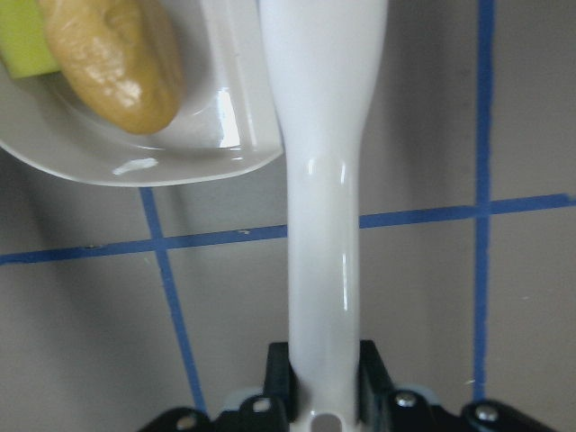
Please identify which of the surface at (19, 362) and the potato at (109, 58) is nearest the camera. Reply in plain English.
The potato at (109, 58), by the look of it.
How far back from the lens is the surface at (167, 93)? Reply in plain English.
9.3 inches or so.
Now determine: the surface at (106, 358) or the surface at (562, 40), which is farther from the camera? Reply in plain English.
The surface at (106, 358) is more distant.
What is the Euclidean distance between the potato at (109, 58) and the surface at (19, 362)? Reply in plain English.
Estimated: 12.6 inches.
